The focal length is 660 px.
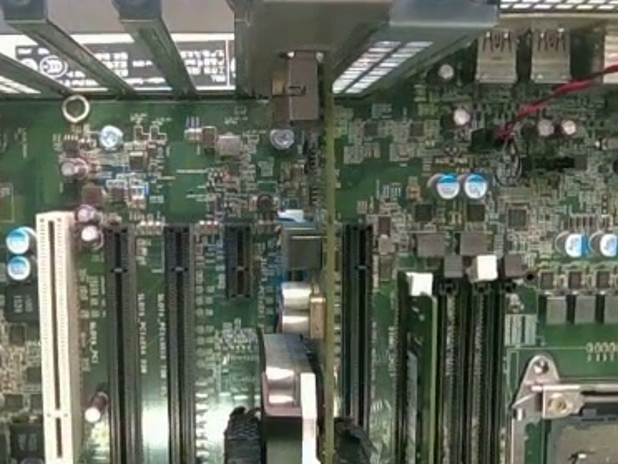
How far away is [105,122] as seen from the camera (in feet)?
0.716

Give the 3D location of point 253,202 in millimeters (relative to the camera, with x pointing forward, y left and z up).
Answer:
(226, 20, 10)

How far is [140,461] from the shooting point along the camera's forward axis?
22.7 centimetres

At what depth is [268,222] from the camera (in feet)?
0.744

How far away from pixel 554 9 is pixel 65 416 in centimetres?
19.9

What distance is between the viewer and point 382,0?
11.7cm

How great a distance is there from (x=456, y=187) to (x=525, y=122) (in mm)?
34

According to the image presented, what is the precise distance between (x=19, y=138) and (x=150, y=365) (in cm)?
9.0

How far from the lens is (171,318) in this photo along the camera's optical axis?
225 millimetres

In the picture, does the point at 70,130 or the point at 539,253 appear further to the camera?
the point at 539,253

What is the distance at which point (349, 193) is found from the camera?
0.752 ft

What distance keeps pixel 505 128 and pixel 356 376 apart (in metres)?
0.098

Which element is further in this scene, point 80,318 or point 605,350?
point 605,350

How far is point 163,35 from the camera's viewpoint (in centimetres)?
13.0

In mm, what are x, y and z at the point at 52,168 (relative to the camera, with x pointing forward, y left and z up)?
(217, 88, 22)

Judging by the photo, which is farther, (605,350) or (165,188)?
(605,350)

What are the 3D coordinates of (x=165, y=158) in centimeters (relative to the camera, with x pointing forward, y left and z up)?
(22.2, 4.9, 2.5)

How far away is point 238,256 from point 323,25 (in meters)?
0.115

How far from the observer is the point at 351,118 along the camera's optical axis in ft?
0.746

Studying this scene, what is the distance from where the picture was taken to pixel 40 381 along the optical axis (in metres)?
0.222

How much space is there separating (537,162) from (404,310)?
2.68 inches
